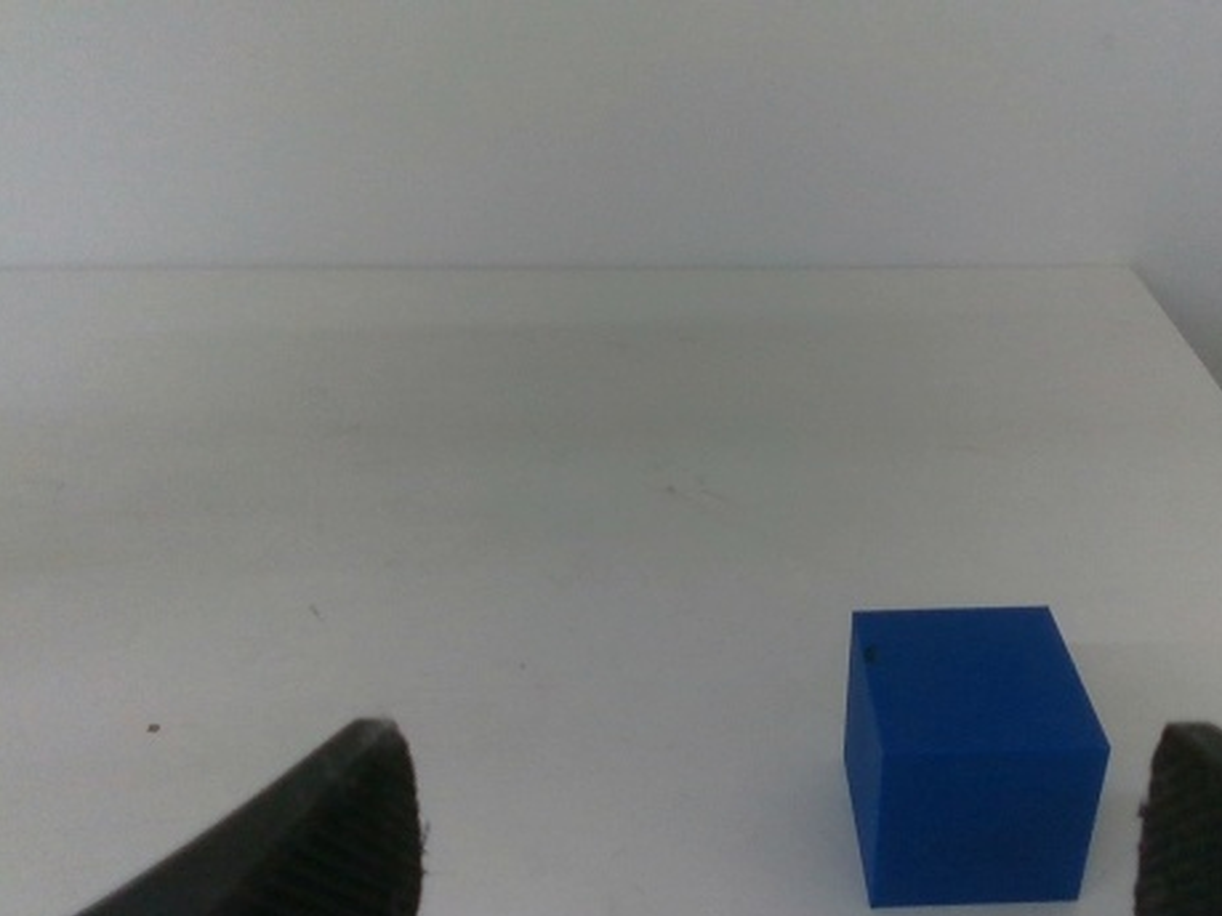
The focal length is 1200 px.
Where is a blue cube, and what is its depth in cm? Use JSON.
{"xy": [978, 749], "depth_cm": 25.6}
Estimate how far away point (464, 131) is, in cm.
60.3
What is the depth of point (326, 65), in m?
0.586
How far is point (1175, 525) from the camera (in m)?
0.419
